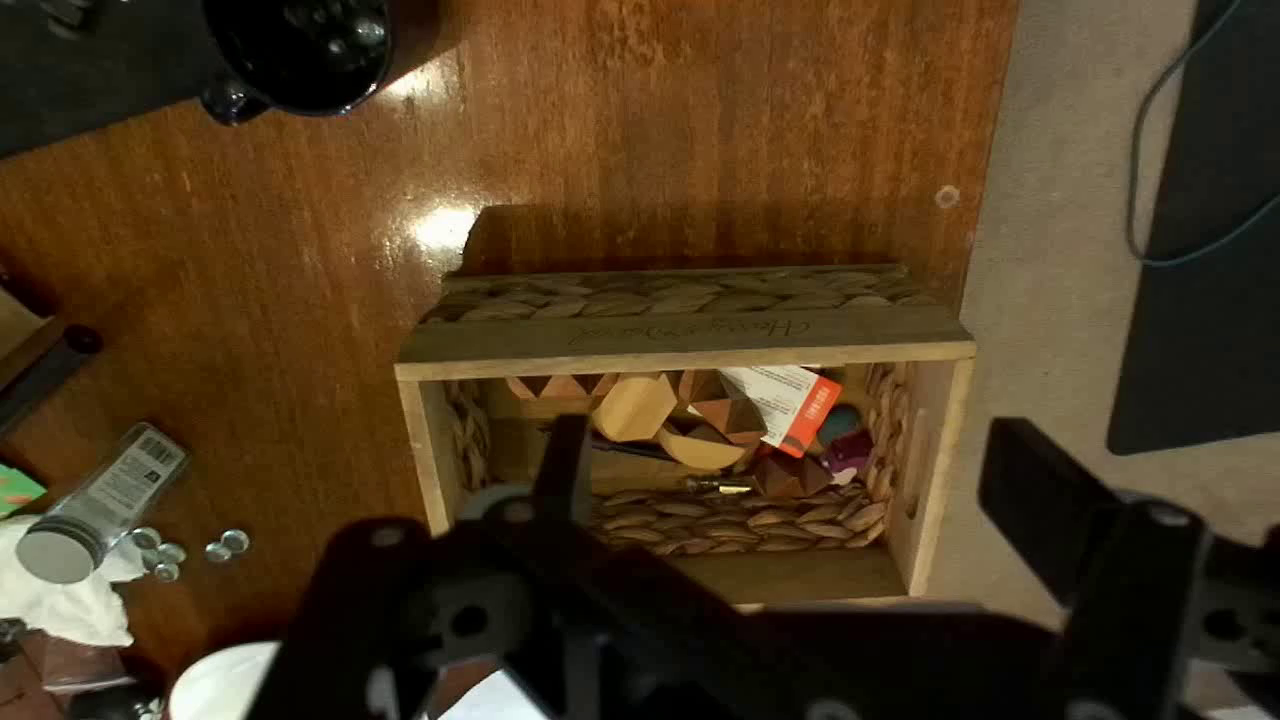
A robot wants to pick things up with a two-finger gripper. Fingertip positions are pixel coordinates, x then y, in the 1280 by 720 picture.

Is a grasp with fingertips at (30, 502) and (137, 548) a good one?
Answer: Yes

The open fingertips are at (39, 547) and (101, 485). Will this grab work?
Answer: Yes

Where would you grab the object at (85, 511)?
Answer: [[34, 497], [133, 551]]

